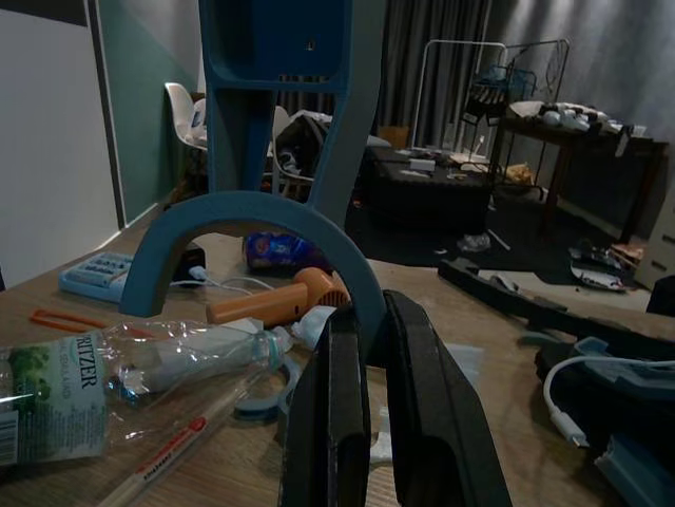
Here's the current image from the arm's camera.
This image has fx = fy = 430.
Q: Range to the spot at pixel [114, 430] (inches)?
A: 10.6 in.
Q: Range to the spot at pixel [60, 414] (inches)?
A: 8.7 in.
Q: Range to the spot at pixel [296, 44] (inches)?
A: 5.0 in.
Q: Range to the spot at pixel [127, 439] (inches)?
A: 10.4 in.
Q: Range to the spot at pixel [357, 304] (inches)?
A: 3.8 in.
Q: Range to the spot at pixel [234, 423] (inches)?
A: 11.3 in.
